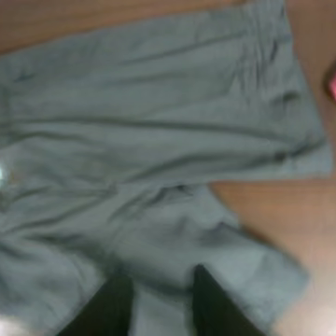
1. how far the shorts at (146, 140) from point (308, 165)
9.3 inches
2. How far is the shorts at (146, 140) from me, looking through this camera?
18.4 inches
3. Which is farther out, point (308, 165) or point (71, 61)?
point (71, 61)
